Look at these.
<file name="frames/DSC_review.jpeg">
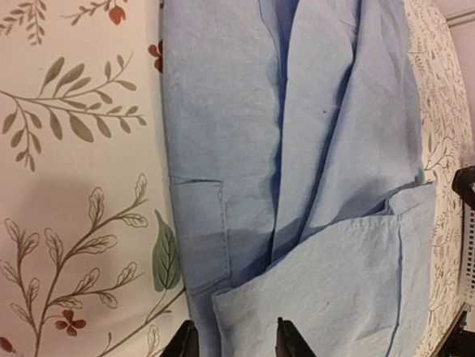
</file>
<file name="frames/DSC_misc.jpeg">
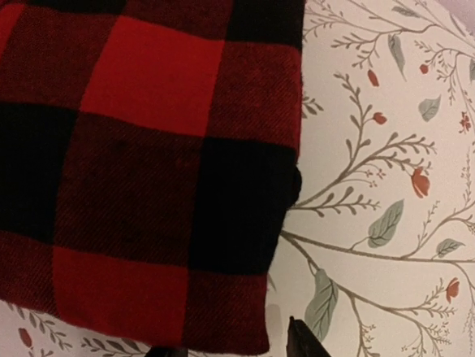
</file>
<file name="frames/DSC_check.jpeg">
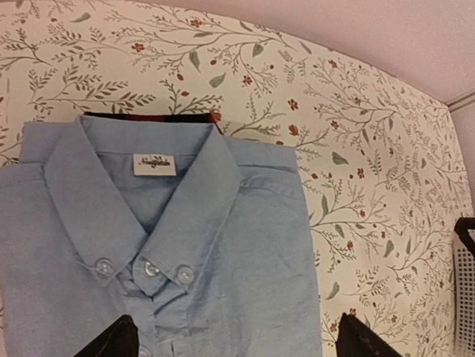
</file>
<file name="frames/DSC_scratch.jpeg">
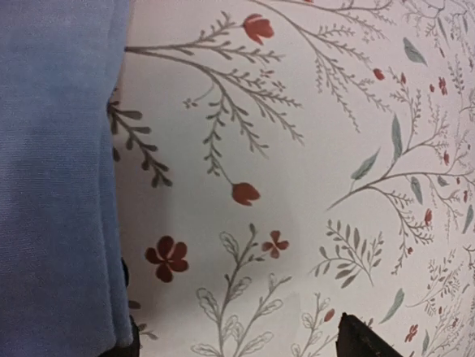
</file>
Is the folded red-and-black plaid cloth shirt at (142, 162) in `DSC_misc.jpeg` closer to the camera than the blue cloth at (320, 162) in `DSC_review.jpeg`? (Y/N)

Y

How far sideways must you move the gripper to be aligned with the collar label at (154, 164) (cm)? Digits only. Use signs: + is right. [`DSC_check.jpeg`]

-6.4

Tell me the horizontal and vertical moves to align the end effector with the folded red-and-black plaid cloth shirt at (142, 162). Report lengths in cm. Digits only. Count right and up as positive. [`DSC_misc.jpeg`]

[-2.6, 6.3]

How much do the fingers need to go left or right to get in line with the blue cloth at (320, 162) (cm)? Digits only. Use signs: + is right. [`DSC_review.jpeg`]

4.7

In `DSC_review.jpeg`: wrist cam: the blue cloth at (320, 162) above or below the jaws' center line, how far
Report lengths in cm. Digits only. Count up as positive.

3.7

